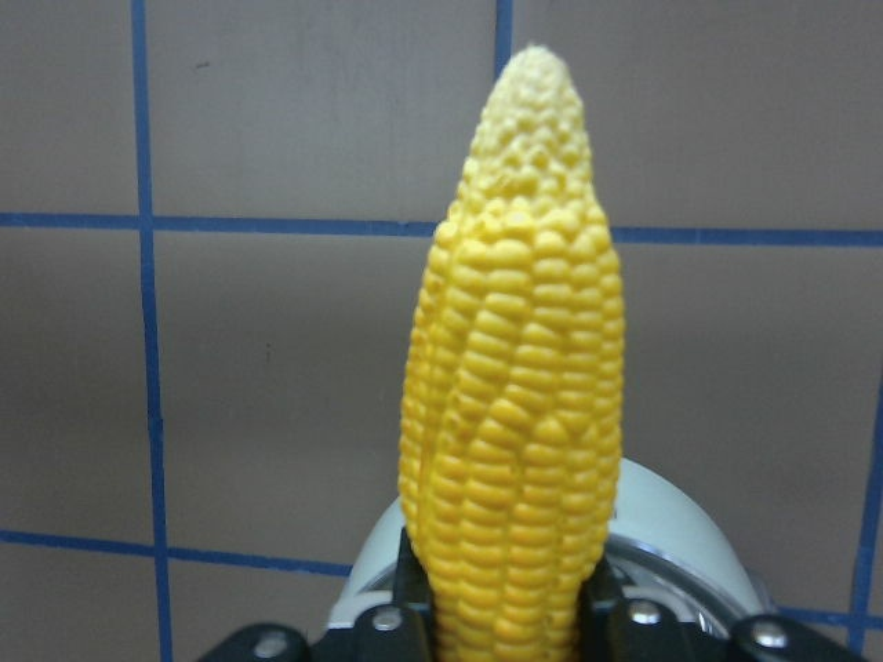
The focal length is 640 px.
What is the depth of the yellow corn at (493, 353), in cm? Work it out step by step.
True size ≈ 4.2 cm
Endpoints: (410, 352), (621, 357)
Size in the image = √((621 − 410)² + (357 − 352)²) = 211 px
Depth = focal length × true size / size in the image = 640 × 4.2 / 211 = 12.7 cm
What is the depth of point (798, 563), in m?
0.395
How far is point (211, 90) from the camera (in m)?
0.414
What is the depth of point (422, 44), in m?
0.389
